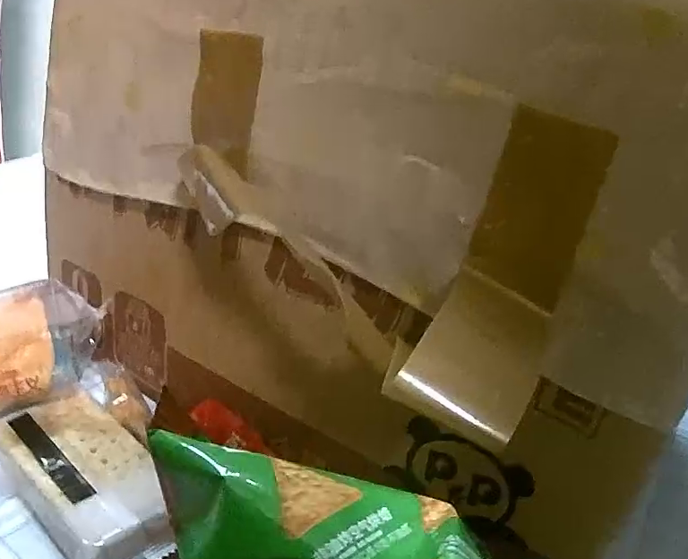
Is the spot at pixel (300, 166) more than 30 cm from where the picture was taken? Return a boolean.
False
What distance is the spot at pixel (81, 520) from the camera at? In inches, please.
That's 8.3 in.
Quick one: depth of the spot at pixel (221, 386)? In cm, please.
That's 27.3 cm.
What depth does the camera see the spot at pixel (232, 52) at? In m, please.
It's 0.219 m away.
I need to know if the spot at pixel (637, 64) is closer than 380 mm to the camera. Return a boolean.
True
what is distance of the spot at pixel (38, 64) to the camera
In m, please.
Roughly 1.175 m.
